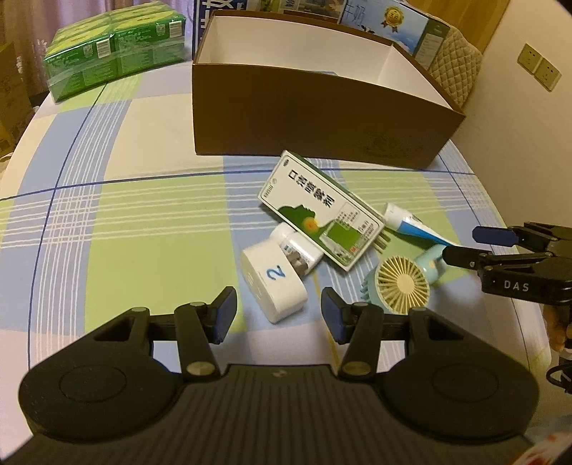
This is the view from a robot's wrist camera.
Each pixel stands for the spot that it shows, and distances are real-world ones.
| Euclidean distance pixel (252, 264) to pixel (78, 245) | 185 mm. |
| pixel (319, 275) distance from viewpoint | 248 mm. |
| depth of pixel (262, 109) | 256 mm. |
